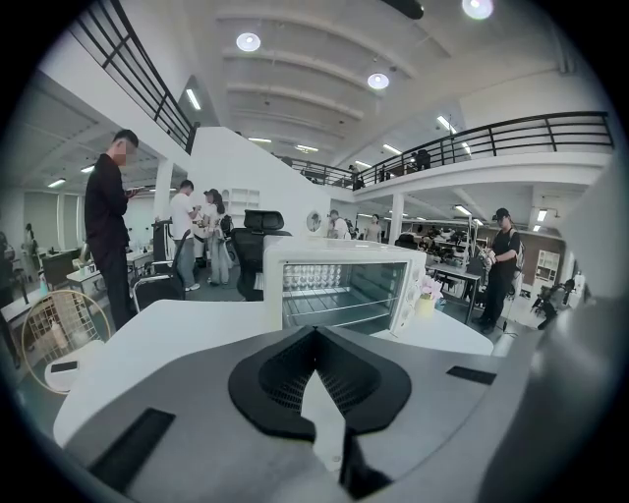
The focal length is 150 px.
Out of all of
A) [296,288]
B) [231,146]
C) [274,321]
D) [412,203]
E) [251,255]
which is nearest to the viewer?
[274,321]

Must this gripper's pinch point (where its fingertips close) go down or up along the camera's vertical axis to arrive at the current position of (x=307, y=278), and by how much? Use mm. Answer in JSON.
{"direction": "down", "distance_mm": 45}

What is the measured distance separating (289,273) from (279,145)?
9244 mm

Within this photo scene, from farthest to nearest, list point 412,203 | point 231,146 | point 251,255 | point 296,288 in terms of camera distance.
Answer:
point 412,203 > point 231,146 > point 251,255 > point 296,288

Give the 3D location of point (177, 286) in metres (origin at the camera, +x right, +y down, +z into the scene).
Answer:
(-1.221, 0.297, 1.026)

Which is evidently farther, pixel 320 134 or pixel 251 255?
pixel 320 134

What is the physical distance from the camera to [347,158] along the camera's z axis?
6964 mm

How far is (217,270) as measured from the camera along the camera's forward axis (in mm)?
2329

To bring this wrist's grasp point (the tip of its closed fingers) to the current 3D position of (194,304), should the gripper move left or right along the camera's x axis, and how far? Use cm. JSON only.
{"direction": "left", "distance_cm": 49.8}

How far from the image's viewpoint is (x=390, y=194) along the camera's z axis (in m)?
4.27

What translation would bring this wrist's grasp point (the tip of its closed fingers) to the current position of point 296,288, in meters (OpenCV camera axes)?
(-0.078, 0.079, 0.436)

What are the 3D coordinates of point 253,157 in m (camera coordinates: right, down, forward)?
(-1.610, -2.492, 3.324)

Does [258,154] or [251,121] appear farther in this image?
[251,121]

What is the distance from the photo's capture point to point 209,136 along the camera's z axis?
2.85 m

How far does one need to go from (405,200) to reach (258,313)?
588.5cm

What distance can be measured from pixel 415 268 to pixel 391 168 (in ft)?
18.50

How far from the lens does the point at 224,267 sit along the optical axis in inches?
94.82

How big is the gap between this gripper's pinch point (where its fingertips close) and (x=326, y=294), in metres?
0.45

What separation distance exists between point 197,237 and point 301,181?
3026 mm

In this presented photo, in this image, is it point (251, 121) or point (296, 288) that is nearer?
point (296, 288)

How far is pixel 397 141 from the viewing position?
5509mm

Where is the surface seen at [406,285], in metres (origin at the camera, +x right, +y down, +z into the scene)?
(0.253, 0.090, 0.369)

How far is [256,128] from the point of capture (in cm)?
578.0

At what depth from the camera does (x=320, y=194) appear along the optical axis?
4243 millimetres

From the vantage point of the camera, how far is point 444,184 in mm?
2590

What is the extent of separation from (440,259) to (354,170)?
6.50 meters

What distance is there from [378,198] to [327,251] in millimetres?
5842
